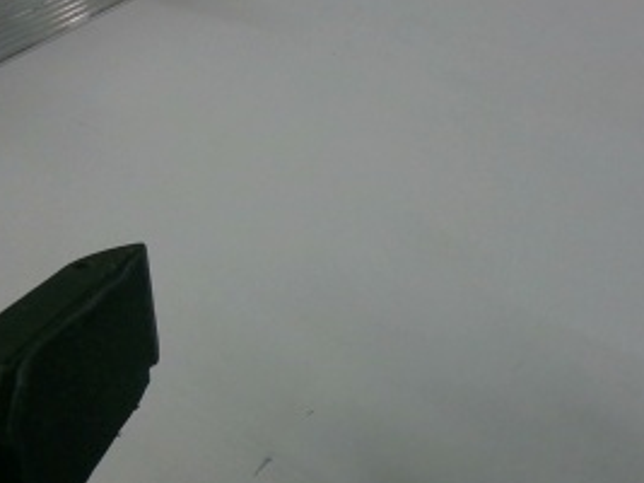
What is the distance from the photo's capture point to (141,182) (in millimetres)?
234

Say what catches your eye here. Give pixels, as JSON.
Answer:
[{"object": "clear tray", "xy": [8, 22]}]

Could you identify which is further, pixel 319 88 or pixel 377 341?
pixel 319 88

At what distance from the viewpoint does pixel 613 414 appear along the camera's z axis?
14.2 cm

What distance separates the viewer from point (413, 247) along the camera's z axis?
190 mm

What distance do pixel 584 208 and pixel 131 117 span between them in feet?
0.71

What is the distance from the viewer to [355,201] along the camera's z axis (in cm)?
21.0

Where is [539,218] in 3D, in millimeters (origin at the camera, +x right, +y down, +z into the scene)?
(82, -9, 191)

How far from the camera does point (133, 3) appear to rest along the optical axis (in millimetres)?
361

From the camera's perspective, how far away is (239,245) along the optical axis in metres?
0.20

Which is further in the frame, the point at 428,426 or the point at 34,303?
the point at 428,426

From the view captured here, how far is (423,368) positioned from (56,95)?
0.813ft

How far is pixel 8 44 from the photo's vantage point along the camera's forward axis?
0.34 metres

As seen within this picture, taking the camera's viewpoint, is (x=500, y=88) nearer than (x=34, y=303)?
No

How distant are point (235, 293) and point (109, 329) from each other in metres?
0.11

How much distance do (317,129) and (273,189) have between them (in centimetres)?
4.2

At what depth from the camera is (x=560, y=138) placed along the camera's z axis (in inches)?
8.59

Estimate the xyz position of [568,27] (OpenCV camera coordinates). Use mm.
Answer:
(136, -118, 277)
